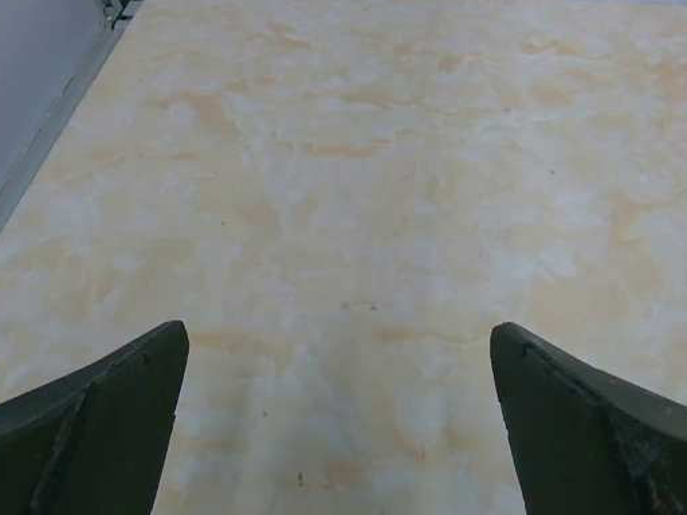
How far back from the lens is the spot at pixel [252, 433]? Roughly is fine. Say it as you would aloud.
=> Twenty-four centimetres.
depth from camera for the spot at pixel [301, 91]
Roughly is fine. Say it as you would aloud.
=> Thirty-seven centimetres.
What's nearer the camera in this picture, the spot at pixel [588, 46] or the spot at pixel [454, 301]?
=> The spot at pixel [454, 301].
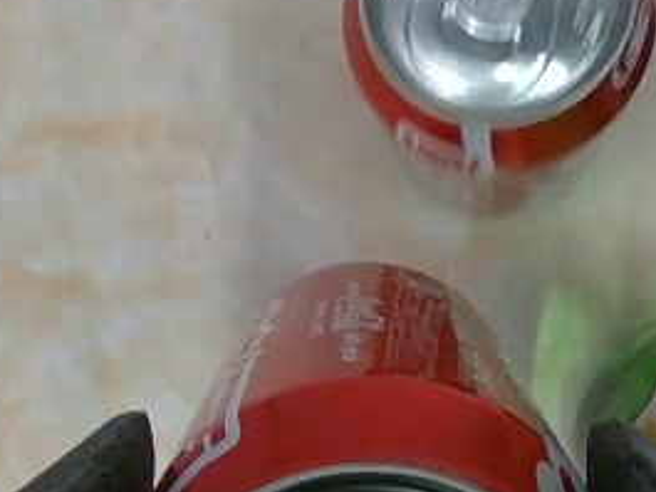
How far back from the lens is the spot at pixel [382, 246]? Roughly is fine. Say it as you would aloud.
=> Thirty centimetres.
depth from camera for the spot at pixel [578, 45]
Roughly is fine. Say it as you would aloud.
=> Nineteen centimetres.
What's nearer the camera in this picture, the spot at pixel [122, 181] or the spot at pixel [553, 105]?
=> The spot at pixel [553, 105].
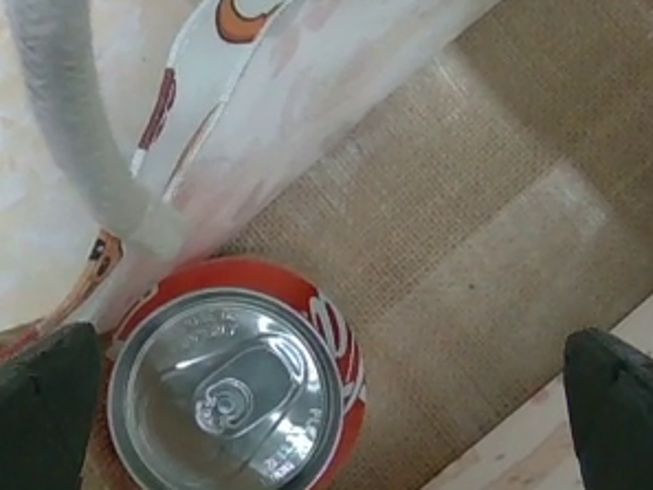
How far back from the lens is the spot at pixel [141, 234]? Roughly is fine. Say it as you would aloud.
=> Sixteen centimetres.
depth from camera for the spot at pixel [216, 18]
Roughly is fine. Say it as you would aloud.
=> Seventeen centimetres.
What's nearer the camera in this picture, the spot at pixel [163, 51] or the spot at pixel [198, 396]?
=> The spot at pixel [198, 396].
